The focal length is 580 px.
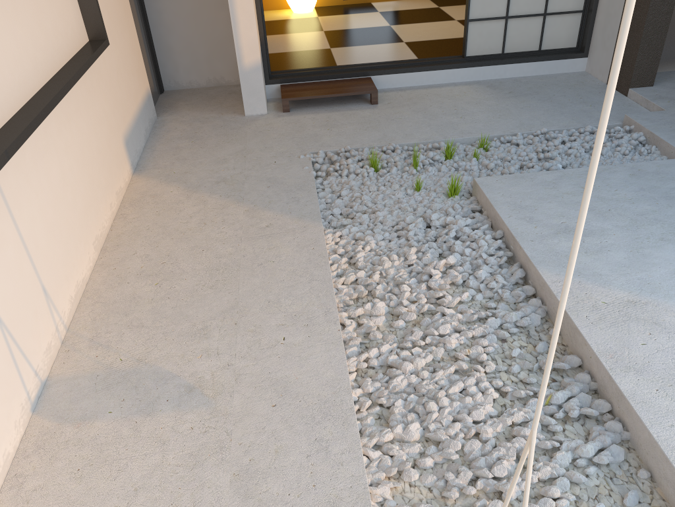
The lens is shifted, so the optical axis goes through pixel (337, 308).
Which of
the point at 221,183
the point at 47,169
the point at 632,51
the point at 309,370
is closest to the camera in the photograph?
the point at 309,370

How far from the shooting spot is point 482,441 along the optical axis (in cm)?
183

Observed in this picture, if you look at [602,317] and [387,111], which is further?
[387,111]

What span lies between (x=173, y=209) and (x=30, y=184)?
101 centimetres

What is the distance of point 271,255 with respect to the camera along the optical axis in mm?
2691

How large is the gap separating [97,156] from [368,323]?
1667 millimetres

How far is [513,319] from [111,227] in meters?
2.04

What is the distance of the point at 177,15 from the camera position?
453 cm

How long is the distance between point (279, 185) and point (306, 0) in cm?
404

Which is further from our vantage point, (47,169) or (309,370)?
(47,169)

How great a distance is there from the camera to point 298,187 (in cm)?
324

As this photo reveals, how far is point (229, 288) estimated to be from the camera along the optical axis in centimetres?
250

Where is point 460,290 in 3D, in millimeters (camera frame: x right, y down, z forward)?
(524, -76, 2481)

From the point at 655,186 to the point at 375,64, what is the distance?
2.51m

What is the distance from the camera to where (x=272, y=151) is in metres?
3.68

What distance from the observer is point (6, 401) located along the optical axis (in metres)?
1.81

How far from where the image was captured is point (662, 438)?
1.67m

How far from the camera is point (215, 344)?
220 centimetres

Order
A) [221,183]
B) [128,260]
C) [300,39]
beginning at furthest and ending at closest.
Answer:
1. [300,39]
2. [221,183]
3. [128,260]

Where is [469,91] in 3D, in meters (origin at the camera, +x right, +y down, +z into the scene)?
(1.00, -1.65, 4.42)

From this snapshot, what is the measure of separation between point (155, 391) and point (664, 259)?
2.07 metres

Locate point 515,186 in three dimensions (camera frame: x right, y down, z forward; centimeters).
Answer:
(91, -63, 299)

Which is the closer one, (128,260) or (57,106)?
(57,106)
